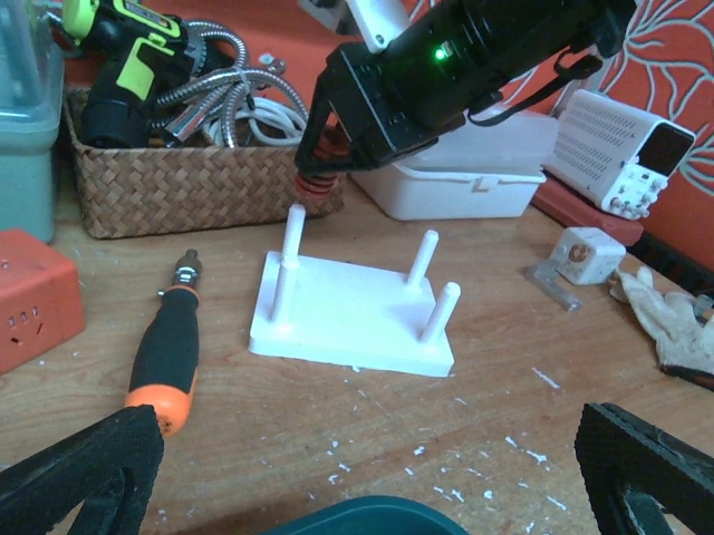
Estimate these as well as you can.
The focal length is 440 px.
- On the wrist camera, does the arm need to shift up or down to be pointed dead at the large red spring located at (333, 147)?
- up
- I'm aiming for the large red spring located at (333, 147): left or right from here?
- left
- How far ahead of the fingertips, along the gripper's axis, is the large red spring located at (333, 147)?
- 0.256 m
